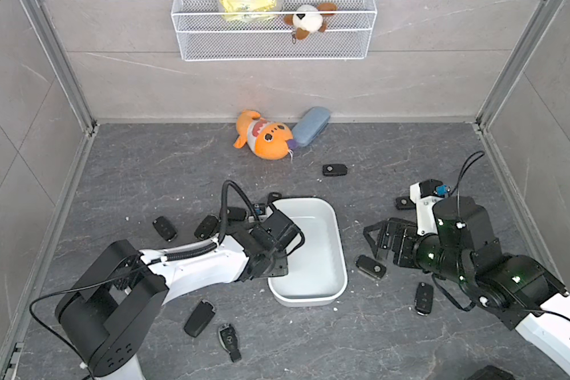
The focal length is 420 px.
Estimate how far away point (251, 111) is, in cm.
122.9
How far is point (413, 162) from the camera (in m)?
1.140
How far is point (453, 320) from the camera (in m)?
0.863
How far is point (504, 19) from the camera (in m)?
1.017
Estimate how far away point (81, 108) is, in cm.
120.2
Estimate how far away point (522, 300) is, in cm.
49.4
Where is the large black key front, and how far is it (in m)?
(201, 316), 0.866 m
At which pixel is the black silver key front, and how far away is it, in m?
(228, 339), 0.831 m
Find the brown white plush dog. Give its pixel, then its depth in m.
(307, 18), 0.872 m
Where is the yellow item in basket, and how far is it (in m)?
(233, 8), 0.856 m
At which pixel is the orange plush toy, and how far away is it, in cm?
(266, 139), 107.4 cm
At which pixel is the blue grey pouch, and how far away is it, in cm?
(313, 122), 119.7 cm
